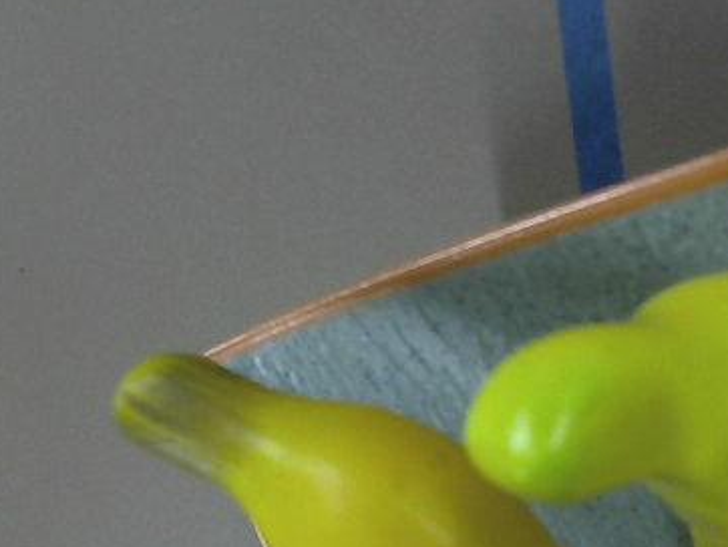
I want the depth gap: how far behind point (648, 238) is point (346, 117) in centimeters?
9.4

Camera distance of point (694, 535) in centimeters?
12.3

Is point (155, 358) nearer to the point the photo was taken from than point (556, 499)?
No.

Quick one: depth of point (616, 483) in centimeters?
8.8

